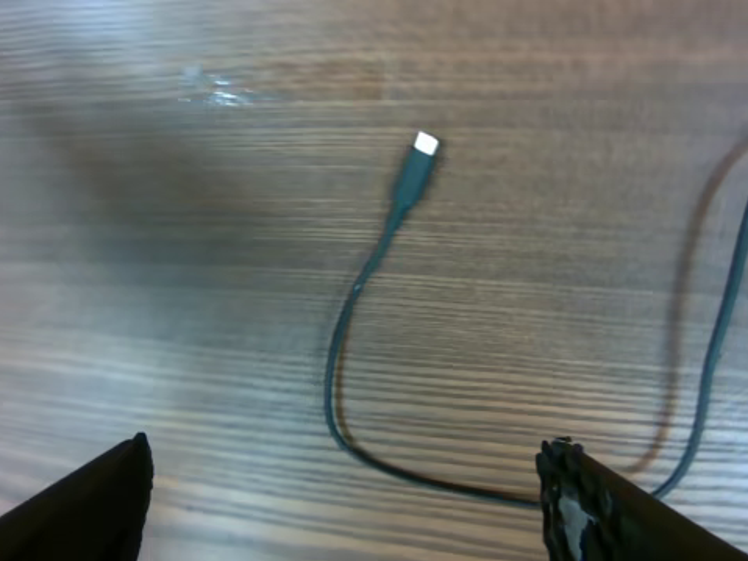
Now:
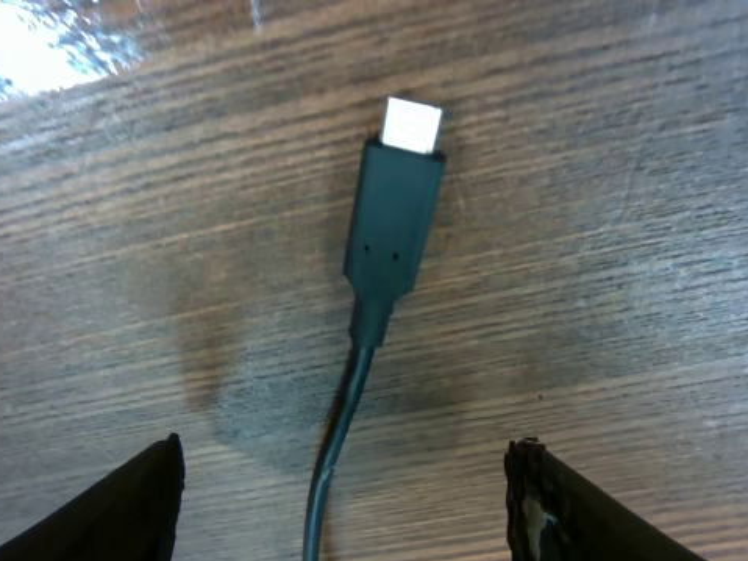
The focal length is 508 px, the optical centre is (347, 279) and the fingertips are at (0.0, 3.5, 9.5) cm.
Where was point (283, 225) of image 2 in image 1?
[372, 172]
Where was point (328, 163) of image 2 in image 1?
[393, 152]
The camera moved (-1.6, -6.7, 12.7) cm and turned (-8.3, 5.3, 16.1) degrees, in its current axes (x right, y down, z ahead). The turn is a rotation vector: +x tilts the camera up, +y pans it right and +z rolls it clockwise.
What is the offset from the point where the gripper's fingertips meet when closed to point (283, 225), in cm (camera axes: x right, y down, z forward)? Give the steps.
Match in image 1: (372, 172)
Lens distortion: small
Without the rotation = (372, 172) rotated by (8.3, -5.3, -16.1) degrees = (283, 97)
Disparity in y = 97 - 225 = -128 px
Pixels from centre = 97 - 279 = -182 px
Depth = (focal length * move down - pixels from centre * move ahead) / disparity = (508 * (-6.7) - (-182) * 12.7) / (-128) = (-3403.6 - (-2311.4)) / (-128) = -1092.2 / (-128) = 8.5 cm
Right of the camera = (x - centre x) * depth / focal length = (283 - 347) * 8.5 / 508 = -1.1 cm
Down from the camera = (y - centre y) * depth / focal length = (225 - 279) * 8.5 / 508 = -0.9 cm
From the fingertips = (right, down, depth) - fingertips = (-1.1, -0.9, 8.5) - (0.0, 3.5, 9.5) = (-1.1, -4.4, -1.0) cm
Between the fingers? no
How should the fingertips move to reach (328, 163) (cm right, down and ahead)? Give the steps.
Match in image 1: (393, 152)
Lens distortion: small
Without the rotation = (393, 152) rotated by (8.3, -5.3, -16.1) degrees = (298, 70)
Disparity in y = 70 - 163 = -93 px
Pixels from centre = 70 - 279 = -209 px
Depth = (focal length * move down - pixels from centre * move ahead) / disparity = (508 * (-6.7) - (-209) * 12.7) / (-93) = (-3403.6 - (-2654.3)) / (-93) = -749.3 / (-93) = 8.1 cm
Right of the camera = (x - centre x) * depth / focal length = (328 - 347) * 8.1 / 508 = -0.3 cm
Down from the camera = (y - centre y) * depth / focal length = (163 - 279) * 8.1 / 508 = -1.8 cm
From the fingertips = (right, down, depth) - fingertips = (-0.3, -1.8, 8.1) - (0.0, 3.5, 9.5) = (-0.3, -5.3, -1.4) cm
Between the fingers? no
